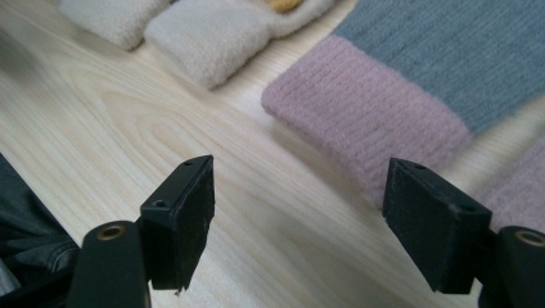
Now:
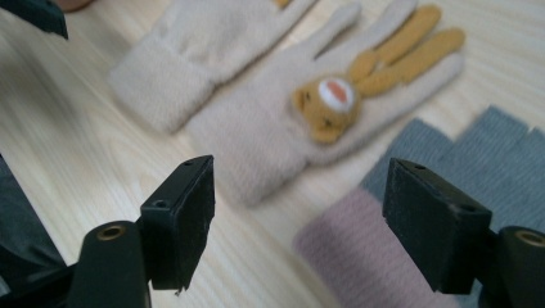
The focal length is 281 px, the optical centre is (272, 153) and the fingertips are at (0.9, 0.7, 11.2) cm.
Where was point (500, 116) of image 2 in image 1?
out of view
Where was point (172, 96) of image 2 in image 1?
[126, 7]
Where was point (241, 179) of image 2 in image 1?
[200, 53]
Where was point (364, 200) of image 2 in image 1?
[333, 42]
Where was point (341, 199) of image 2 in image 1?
[308, 51]
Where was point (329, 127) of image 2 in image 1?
out of view
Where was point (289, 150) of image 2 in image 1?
[250, 21]
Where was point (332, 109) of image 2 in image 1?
out of view
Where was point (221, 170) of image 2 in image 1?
[180, 52]
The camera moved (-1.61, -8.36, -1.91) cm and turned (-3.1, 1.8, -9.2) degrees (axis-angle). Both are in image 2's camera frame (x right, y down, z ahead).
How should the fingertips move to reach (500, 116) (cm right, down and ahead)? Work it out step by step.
In image 1: out of view, so can't triangulate
Depth by eye ~ 17.3 cm
Right of the camera ~ 14.3 cm
Down from the camera ~ -2.4 cm
From the fingertips = (right, down, depth) - fingertips = (14.3, -2.4, 17.3) - (0.9, 0.7, 11.2) = (13.4, -3.1, 6.1) cm
Would the fingertips close on that exact spot? no
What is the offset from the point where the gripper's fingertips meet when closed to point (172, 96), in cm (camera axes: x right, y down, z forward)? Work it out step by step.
In image 1: (126, 7)
Lens distortion: small
Without the rotation = (126, 7) rotated by (3.1, -1.8, 9.2) degrees = (137, -39)
Parallax in y = -39 - 96 = -135 px
Pixels from centre = -39 - 153 = -192 px
Depth = (focal length * move down - pixels from centre * move ahead) / parallax = (281 * (-8.36) - (-192) * (-1.91)) / (-135) = (-2349.16 - 366.72) / (-135) = -2715.88 / (-135) = 20.1 cm
Right of the camera = (x - centre x) * depth / focal length = (172 - 272) * 20.1 / 281 = -7.2 cm
Down from the camera = (y - centre y) * depth / focal length = (96 - 153) * 20.1 / 281 = -4.1 cm
From the fingertips = (right, down, depth) - fingertips = (-7.2, -4.1, 20.1) - (0.9, 0.7, 11.2) = (-8.1, -4.8, 8.9) cm
Would the fingertips close on that exact spot? no
